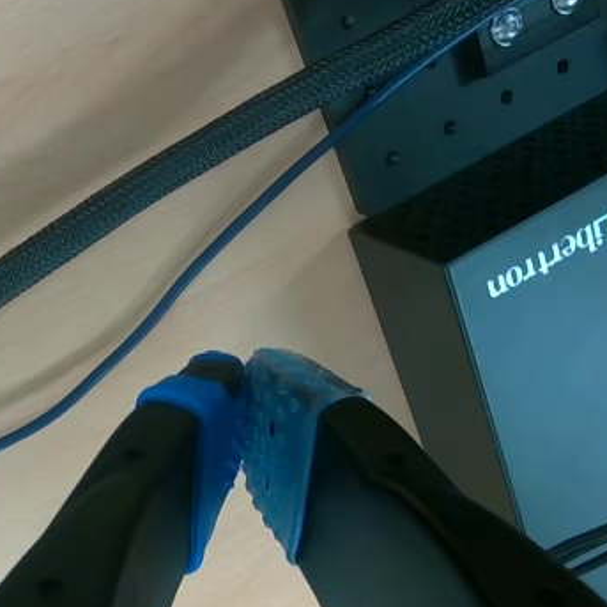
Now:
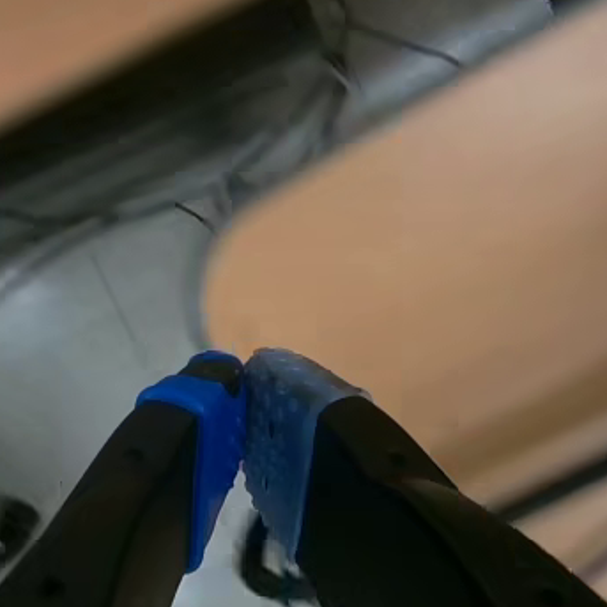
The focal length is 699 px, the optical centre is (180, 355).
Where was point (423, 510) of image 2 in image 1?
on the gripper
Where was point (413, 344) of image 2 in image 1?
out of view
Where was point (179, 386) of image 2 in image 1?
on the gripper
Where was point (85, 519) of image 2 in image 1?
on the gripper
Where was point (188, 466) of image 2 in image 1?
on the gripper
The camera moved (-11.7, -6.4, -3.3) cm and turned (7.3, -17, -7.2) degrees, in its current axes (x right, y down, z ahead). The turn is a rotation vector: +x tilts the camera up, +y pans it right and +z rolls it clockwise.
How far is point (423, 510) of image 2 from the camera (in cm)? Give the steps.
In image 1: it moves with the camera, so can't triangulate
Estimated depth ≈ 7.8 cm
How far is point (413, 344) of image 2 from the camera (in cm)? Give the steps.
In image 1: out of view, so can't triangulate
Estimated depth ≈ 31.2 cm
